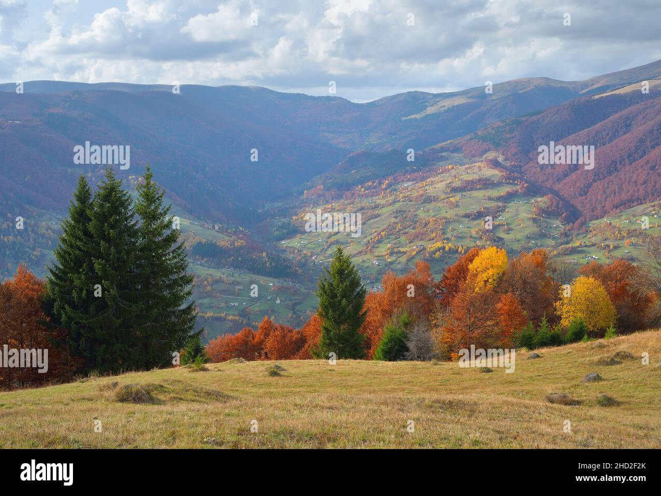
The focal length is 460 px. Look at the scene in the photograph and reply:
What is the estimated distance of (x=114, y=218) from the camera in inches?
1510

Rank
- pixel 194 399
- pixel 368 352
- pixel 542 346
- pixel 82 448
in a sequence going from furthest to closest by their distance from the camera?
pixel 368 352 → pixel 542 346 → pixel 194 399 → pixel 82 448

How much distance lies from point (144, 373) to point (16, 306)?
51.6 ft

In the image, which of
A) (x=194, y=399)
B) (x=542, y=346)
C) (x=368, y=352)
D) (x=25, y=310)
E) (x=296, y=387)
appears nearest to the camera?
(x=194, y=399)

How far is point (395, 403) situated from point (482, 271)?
6007 cm

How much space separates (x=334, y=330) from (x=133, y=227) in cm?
2582

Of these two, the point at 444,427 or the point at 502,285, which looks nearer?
the point at 444,427

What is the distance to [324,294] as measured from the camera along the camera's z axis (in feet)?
183

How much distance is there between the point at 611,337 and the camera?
138 feet

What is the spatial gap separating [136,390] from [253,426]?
27.9 feet

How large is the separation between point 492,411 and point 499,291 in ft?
190

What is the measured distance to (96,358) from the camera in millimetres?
35921

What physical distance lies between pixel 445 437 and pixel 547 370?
21.3 m

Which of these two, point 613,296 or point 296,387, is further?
point 613,296

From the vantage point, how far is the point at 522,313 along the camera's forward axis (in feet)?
213

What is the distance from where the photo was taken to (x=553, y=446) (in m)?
13.3

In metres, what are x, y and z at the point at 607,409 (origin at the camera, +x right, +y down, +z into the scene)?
(13.59, 7.93, 22.28)

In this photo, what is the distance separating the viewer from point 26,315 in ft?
125

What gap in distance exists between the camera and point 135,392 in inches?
770

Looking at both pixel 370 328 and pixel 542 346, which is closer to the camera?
pixel 542 346

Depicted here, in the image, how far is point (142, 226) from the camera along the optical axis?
4022 cm

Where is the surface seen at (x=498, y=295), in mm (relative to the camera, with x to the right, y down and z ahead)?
(25895, 7393, 70034)

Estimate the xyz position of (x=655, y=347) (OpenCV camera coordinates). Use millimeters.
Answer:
(22738, 6979, 31802)
